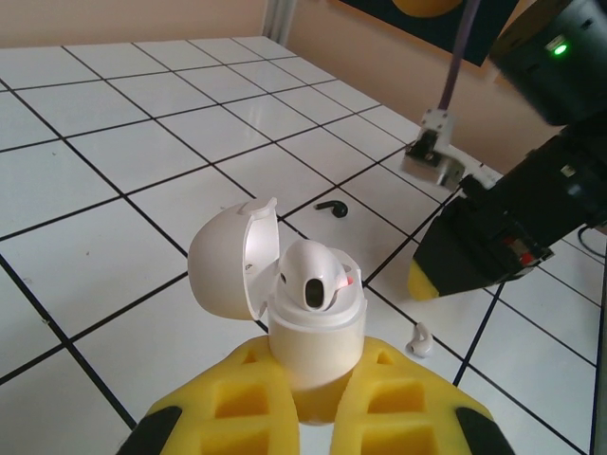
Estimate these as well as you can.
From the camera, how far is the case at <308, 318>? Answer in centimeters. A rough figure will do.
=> 7
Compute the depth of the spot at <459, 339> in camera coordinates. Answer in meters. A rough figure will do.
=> 0.31
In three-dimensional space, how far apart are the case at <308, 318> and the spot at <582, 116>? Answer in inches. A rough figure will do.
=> 9
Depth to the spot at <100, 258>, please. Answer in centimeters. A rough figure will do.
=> 27
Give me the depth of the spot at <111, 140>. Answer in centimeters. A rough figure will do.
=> 37
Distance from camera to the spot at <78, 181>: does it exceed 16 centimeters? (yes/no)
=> Yes
